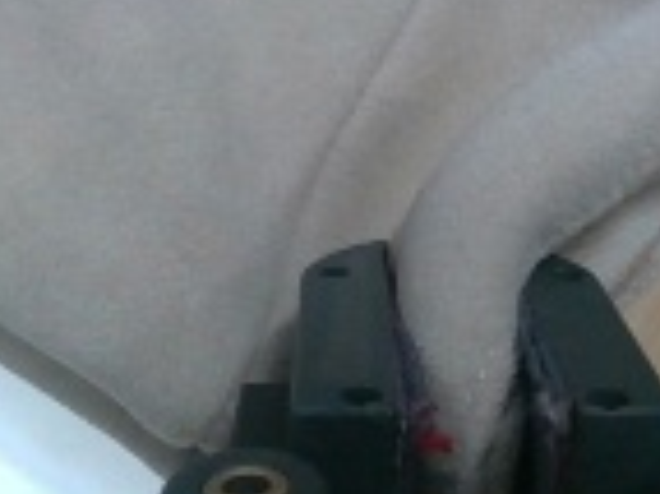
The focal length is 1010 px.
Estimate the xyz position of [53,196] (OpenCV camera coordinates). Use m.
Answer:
(-0.032, -0.006, 0.116)

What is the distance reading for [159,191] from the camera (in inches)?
4.69

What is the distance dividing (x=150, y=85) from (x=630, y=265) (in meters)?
0.063

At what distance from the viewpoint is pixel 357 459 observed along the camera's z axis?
0.077 metres

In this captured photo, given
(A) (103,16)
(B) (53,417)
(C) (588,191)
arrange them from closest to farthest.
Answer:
(C) (588,191) → (A) (103,16) → (B) (53,417)

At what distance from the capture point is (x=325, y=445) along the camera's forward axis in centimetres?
7.7

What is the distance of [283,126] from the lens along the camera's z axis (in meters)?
0.129

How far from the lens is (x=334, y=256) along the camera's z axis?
0.362 feet

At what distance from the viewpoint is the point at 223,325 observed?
0.109 metres

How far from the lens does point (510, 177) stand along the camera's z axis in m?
0.106

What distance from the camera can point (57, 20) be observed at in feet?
0.435

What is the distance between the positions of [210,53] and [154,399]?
5.2 cm

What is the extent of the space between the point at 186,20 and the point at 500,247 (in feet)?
0.199

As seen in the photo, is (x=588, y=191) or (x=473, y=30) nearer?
(x=588, y=191)

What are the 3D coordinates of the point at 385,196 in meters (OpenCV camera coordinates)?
(0.007, -0.006, 0.122)

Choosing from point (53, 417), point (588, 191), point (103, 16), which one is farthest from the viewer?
point (53, 417)

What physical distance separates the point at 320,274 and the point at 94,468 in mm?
237

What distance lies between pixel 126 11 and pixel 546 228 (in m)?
0.066

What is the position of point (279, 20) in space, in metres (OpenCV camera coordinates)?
(-0.007, -0.031, 0.141)

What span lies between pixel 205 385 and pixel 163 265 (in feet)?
0.052

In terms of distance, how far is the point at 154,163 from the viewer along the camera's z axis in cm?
12.2

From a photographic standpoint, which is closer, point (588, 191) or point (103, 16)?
point (588, 191)
